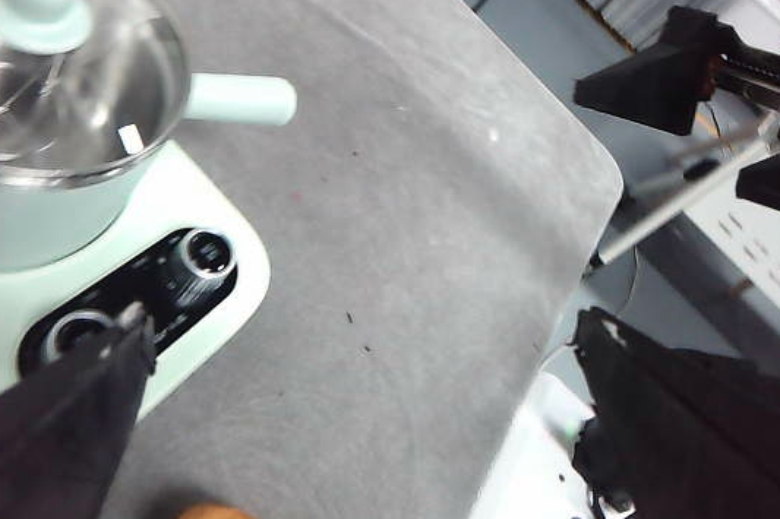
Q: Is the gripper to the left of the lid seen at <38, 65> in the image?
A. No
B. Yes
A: A
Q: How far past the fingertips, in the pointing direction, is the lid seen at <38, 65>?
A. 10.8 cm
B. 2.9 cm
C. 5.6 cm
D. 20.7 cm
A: D
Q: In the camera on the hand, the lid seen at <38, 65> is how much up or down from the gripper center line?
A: 0.8 cm up
